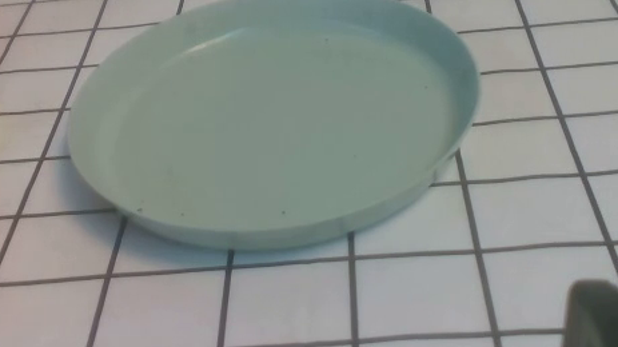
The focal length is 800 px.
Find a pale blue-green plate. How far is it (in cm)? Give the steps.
Location: (278, 119)
Edge pixels: (70, 146), (478, 95)
Span in the image = √((478 - 70)² + (146 - 95)²) = 411 px
Real span ≈ 18.1 cm
Distance = focal length × real span / span in the image = 800 × 18.1 / 411 = 35.2 cm
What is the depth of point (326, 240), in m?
0.319
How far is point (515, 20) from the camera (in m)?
0.437
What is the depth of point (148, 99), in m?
0.401
